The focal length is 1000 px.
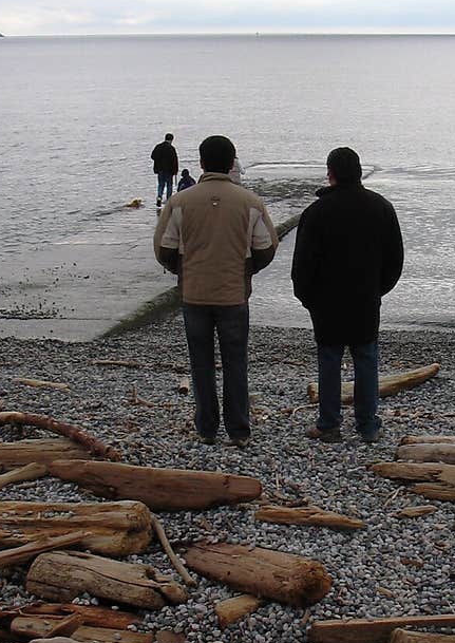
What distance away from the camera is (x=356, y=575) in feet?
21.6

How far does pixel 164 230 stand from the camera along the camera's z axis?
29.4ft

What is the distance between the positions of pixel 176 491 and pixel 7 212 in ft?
107

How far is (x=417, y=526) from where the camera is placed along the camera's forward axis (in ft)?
24.1

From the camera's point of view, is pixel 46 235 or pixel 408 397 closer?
pixel 408 397

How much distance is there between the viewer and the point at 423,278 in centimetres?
2497

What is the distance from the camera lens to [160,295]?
21.6 meters

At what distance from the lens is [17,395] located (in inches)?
475

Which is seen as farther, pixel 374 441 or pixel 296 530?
pixel 374 441

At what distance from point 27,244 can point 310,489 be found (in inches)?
956

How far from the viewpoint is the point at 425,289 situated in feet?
77.5

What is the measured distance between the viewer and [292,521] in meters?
7.43

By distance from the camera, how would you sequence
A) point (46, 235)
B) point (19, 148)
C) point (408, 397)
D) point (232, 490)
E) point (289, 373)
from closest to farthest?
point (232, 490)
point (408, 397)
point (289, 373)
point (46, 235)
point (19, 148)

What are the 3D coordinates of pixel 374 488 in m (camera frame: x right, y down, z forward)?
(1.19, 1.35, 8.09)

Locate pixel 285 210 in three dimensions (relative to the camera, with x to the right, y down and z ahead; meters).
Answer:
(2.01, -3.83, 34.47)

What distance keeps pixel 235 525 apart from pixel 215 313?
2.22 m

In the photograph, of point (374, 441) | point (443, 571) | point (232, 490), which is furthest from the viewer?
point (374, 441)

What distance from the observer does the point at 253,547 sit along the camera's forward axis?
6.87m

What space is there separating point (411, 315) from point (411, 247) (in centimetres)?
857

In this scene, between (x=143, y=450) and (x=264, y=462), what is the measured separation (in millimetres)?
1085

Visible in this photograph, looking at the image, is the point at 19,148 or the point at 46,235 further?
the point at 19,148

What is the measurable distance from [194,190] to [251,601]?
379cm

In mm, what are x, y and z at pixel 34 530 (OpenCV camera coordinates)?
(-1376, 1493, 7344)
